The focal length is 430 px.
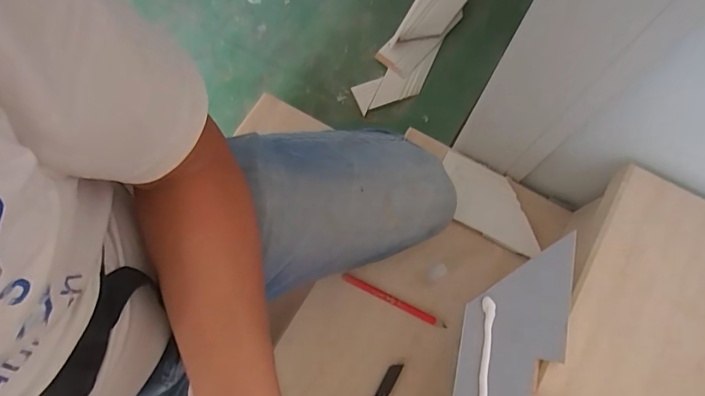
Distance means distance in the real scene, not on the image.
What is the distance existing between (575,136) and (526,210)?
0.14 m

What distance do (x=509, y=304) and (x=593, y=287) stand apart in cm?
9.4

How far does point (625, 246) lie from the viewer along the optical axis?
44.9cm

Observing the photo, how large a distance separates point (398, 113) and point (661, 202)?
698mm

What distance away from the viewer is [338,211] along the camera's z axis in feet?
1.53

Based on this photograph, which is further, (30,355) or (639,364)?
(639,364)

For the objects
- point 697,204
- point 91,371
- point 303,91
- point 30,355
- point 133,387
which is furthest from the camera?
point 303,91

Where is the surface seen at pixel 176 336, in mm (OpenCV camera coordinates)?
(-139, 109, 337)

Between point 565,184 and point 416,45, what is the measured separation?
0.65m

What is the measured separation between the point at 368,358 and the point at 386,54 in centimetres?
78.8

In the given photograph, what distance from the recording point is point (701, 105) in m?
0.56

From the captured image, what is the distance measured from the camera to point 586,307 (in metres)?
0.43

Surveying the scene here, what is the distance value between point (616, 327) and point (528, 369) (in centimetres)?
10.3

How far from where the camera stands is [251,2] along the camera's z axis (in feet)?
3.82

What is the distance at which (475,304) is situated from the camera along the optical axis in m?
0.42

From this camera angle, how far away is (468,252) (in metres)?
0.62

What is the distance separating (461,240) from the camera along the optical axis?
622 millimetres

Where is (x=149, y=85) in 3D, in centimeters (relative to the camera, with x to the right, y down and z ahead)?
(-11.9, -6.6, 24.9)

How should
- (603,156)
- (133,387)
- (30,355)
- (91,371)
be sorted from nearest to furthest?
(30,355) < (91,371) < (133,387) < (603,156)

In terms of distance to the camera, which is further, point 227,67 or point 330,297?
point 227,67

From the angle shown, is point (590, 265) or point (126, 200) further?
point (590, 265)

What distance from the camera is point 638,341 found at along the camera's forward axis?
1.389 feet

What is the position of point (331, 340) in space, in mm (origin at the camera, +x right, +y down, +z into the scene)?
(-29, 199, 595)
